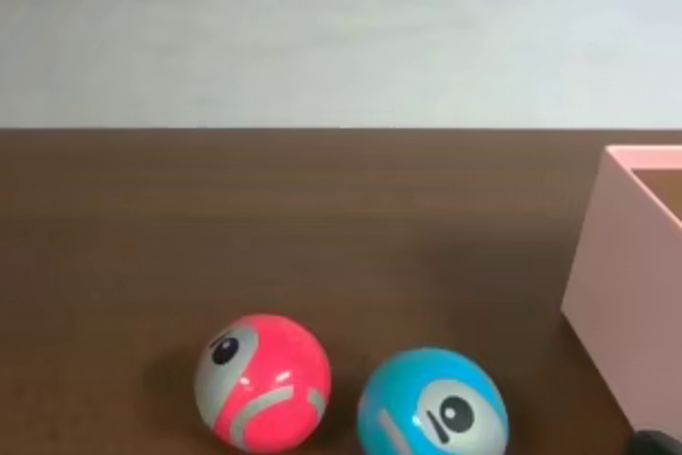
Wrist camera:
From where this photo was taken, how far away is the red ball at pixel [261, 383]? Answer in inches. 11.1
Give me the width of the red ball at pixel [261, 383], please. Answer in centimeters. 5.6
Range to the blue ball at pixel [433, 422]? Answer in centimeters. 26.6
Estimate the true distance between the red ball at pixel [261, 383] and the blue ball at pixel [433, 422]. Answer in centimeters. 6.7
